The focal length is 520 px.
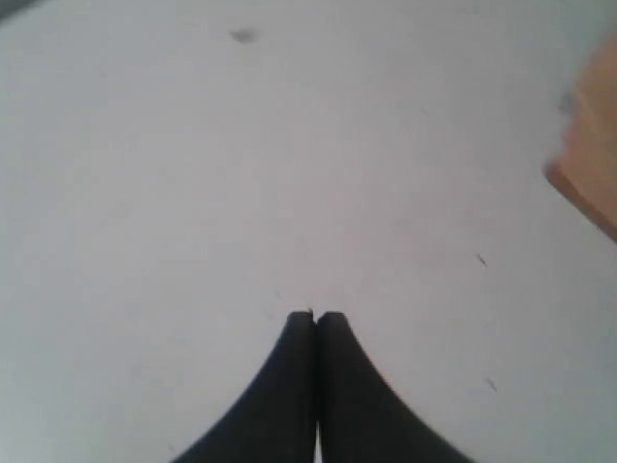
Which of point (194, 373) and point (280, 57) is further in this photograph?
point (280, 57)

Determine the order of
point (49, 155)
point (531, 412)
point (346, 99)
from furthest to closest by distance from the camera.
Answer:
1. point (49, 155)
2. point (346, 99)
3. point (531, 412)

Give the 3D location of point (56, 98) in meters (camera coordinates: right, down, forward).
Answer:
(-0.244, -0.128, 0.503)

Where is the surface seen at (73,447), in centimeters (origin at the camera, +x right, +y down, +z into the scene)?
(-16.5, 15.1, 37.4)

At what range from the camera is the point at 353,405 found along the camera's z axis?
8.0 cm

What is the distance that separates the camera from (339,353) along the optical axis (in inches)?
3.78

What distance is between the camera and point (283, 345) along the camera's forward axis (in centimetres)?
10.1

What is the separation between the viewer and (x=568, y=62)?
349 mm

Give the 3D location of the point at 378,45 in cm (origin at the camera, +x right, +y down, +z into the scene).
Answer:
(5.5, -14.5, 40.3)

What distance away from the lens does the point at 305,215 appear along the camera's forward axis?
373 millimetres

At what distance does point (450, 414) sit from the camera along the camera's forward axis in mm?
304

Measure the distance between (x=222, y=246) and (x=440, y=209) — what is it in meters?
0.159

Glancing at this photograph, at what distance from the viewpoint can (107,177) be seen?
44.8cm

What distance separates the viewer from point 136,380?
375 millimetres

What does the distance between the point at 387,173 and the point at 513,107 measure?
9.5cm

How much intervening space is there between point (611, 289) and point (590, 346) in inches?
1.36

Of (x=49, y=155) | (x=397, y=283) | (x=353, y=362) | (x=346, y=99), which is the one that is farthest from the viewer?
(x=49, y=155)

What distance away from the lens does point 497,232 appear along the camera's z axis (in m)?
0.327

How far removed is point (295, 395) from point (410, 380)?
0.819ft

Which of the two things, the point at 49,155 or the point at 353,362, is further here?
the point at 49,155

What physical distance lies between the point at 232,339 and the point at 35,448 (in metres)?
0.168

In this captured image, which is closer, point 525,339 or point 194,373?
point 525,339

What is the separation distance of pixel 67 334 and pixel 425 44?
0.351 meters
